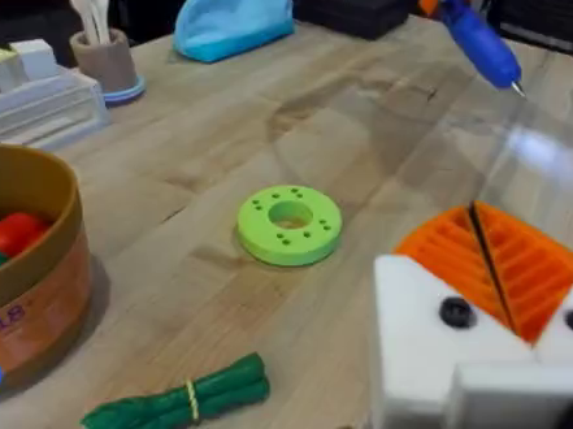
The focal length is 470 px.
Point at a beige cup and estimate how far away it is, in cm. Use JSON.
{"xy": [104, 60], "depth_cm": 52.5}
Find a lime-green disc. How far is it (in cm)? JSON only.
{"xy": [290, 222], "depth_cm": 41.9}
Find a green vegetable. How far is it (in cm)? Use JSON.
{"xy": [234, 388], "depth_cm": 27.7}
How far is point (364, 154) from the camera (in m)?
0.530
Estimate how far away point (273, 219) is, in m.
0.413
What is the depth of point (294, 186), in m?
0.435
